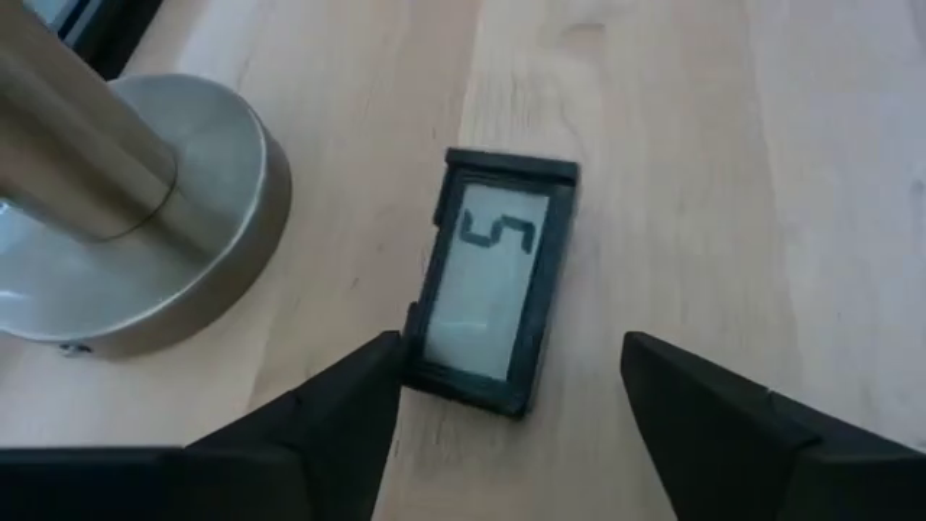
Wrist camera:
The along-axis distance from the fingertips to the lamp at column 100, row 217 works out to 0.03 m.
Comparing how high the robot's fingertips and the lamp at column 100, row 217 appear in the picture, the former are lower.
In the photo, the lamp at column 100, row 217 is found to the left of the gripper.
